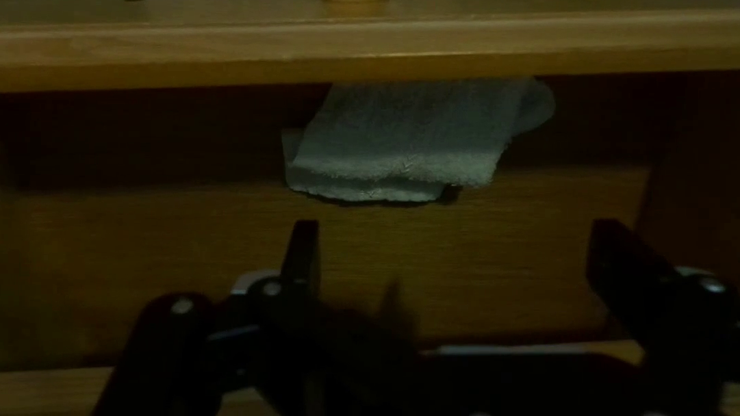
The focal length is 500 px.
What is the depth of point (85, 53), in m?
0.19
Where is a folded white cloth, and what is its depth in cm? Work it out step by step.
Position in the image: (407, 135)
Endpoints: (282, 147), (513, 137)
Size in pixels = √((513 − 282)² + (147 − 137)²) = 231 px
True size ≈ 15.0 cm
Distance from the camera = focal length × true size ÷ size in pixels = 500 × 15.0 ÷ 231 = 32.5 cm
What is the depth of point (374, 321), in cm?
43.5
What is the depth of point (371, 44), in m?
0.20
